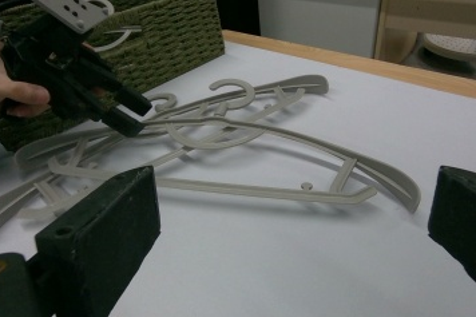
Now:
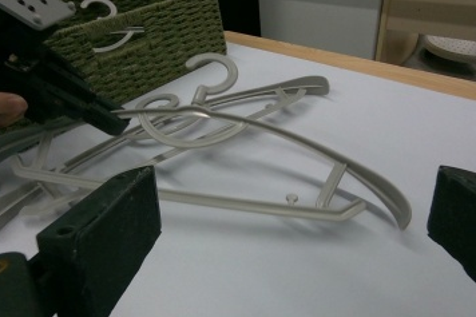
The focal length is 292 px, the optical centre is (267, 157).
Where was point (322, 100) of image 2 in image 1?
[321, 99]
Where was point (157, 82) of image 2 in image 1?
[154, 81]
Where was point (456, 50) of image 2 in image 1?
[455, 48]
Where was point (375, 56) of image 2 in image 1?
[373, 55]
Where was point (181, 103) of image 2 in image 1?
[179, 102]
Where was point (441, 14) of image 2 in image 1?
[440, 12]
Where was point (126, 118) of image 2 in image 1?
moved
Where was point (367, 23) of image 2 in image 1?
[365, 21]
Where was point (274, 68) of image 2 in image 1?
[273, 67]
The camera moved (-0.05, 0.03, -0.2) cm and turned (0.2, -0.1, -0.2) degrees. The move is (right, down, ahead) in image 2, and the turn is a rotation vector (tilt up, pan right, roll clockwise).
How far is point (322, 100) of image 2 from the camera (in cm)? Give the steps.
Match in image 1: (321, 99)
Lens distortion: small
With the camera's turn undone = (321, 99) rotated by (-0.2, 0.1, 0.2) degrees = (322, 100)
Disparity in x = 322 − 322 = 0 px, too small to triangulate
Estimated depth ≈ 40.2 cm
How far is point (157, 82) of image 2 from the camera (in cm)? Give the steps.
Match in image 1: (154, 81)
Lens distortion: small
With the camera's turn undone = (154, 81) rotated by (-0.2, 0.1, 0.2) degrees = (155, 82)
Disparity in x = 155 − 157 = -2 px, too small to triangulate
Estimated depth ≈ 48.2 cm
